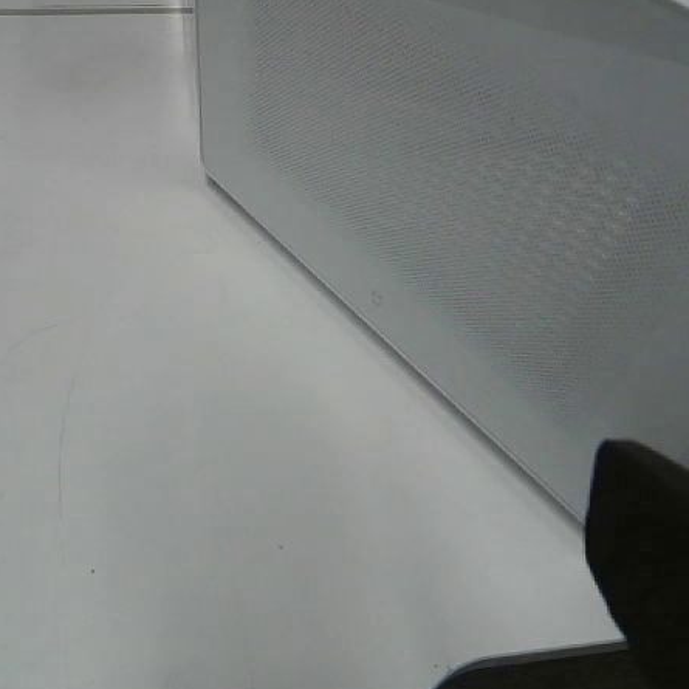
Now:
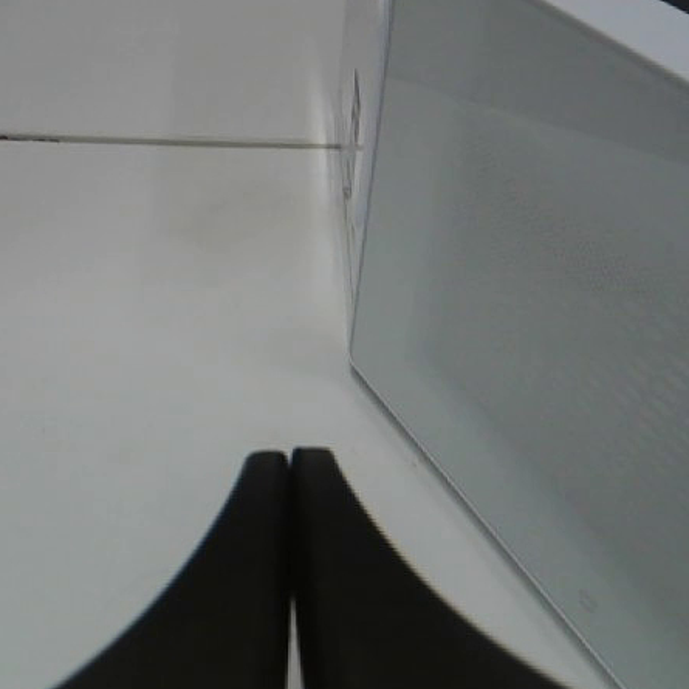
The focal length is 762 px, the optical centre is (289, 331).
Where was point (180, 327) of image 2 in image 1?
[56, 158]
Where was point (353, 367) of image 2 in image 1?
[207, 175]
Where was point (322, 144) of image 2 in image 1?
[177, 8]
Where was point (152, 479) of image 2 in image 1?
[41, 268]
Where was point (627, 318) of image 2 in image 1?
[364, 51]
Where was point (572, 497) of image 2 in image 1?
[356, 219]
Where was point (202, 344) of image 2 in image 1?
[76, 170]
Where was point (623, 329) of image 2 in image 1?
[363, 61]
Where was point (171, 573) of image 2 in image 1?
[62, 329]
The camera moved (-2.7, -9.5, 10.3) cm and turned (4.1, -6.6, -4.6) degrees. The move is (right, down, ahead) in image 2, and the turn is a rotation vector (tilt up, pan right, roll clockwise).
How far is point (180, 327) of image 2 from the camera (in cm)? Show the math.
Same point in image 1: (56, 158)
Lens distortion: small
Without the rotation = (56, 158) rotated by (-4.1, 6.6, 4.6) degrees = (163, 204)
Disparity in y = 204 - 327 = -123 px
Pixels from centre = 204 - 331 = -127 px
Depth = (focal length · move down - pixels from centre · move ahead) / disparity = (762 · (-9.5) - (-127) · 10.3) / (-123) = (-7239 - (-1308.1)) / (-123) = -5930.9 / (-123) = 48.2 cm
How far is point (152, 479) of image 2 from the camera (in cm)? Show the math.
Same point in image 1: (41, 268)
Lens distortion: small
Without the rotation = (41, 268) rotated by (-4.1, 6.6, 4.6) degrees = (139, 308)
Disparity in y = 308 - 479 = -171 px
Pixels from centre = 308 - 331 = -23 px
Depth = (focal length · move down - pixels from centre · move ahead) / disparity = (762 · (-9.5) - (-23) · 10.3) / (-171) = (-7239 - (-236.9)) / (-171) = -7002.1 / (-171) = 40.9 cm
